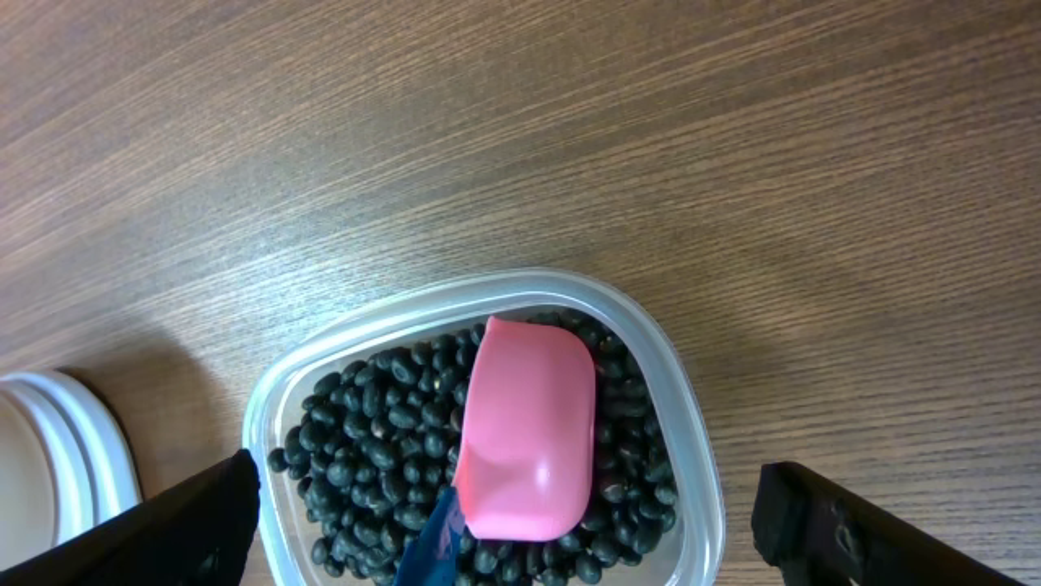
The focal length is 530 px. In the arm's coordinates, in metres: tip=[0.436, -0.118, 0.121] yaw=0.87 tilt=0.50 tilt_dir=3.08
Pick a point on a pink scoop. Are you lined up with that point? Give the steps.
Pink scoop: at (526, 454)
Spot straight below the gripper: (593, 393)
Gap right in the picture ≈ -0.016 m
Gap up in the picture ≈ -0.015 m
Picture right, in the arm's axes = (cos(yaw), sin(yaw)) = (cos(0.87), sin(0.87)) = (0.645, 0.764)
Picture up, in the arm's axes = (-sin(yaw), cos(yaw)) = (-0.764, 0.645)
Move = gap right × picture right + gap up × picture up = -0.016 × (0.645, 0.764) + (-0.015) × (-0.764, 0.645) = (0.001, -0.022) m
New position = tip + move = (0.436, -0.118) + (0.001, -0.022) = (0.437, -0.140) m
Distance to move = √(0.001² + (-0.022)²) = 0.022 m
Lined up (within 0.02 m)? 0.022 ≥ 0.02, so no
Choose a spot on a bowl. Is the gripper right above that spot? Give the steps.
Bowl: at (428, 311)
Spot straight below the gripper: (593, 393)
Gap right in the picture ≈ -0.053 m
Gap up in the picture ≈ 0.026 m
Picture right, in the arm's axes = (cos(yaw), sin(yaw)) = (cos(0.87), sin(0.87)) = (0.645, 0.764)
Picture up, in the arm's axes = (-sin(yaw), cos(yaw)) = (-0.764, 0.645)
Move = gap right × picture right + gap up × picture up = -0.053 × (0.645, 0.764) + 0.026 × (-0.764, 0.645) = (-0.054, -0.024) m
New position = tip + move = (0.436, -0.118) + (-0.054, -0.024) = (0.382, -0.142) m
Distance to move = √((-0.054)² + (-0.024)²) = 0.059 m
Lined up (within 0.02 m)? 0.059 ≥ 0.02, so no
